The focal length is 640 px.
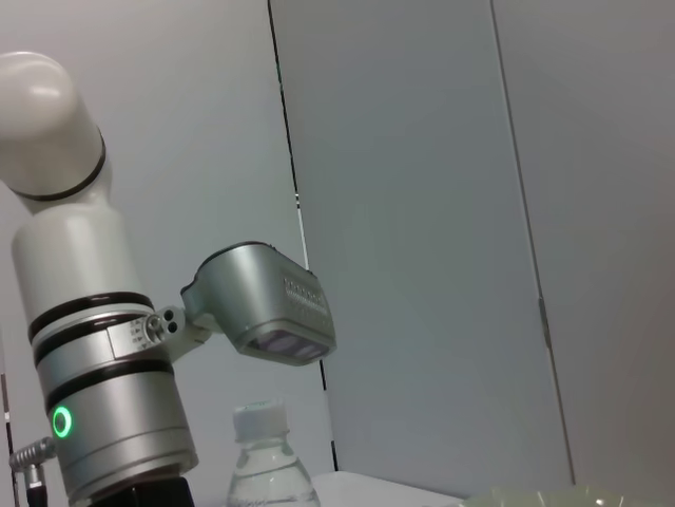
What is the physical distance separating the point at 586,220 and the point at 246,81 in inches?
21.54

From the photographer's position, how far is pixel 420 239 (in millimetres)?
743

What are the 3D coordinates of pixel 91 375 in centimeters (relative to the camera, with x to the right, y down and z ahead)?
(-11.6, 5.5, 29.5)

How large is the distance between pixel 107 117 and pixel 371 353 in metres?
0.45

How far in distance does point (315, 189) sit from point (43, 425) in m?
0.45

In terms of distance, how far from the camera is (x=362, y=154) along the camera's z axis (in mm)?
815

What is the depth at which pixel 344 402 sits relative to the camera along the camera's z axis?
900 mm

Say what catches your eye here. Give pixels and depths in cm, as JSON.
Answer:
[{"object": "bottle", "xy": [272, 465], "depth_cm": 38.3}]

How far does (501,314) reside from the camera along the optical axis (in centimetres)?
65.8

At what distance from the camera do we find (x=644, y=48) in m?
0.52

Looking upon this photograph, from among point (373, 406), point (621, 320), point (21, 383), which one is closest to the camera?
point (621, 320)

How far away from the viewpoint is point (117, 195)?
2.677 feet

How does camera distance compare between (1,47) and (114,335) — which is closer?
(114,335)

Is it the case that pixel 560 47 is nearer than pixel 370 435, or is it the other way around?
pixel 560 47

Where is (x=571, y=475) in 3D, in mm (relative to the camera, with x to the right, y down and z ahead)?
(215, 209, 612)

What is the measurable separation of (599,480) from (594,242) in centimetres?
21.7

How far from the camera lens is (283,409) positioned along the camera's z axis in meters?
0.39

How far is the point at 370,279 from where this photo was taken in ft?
2.71
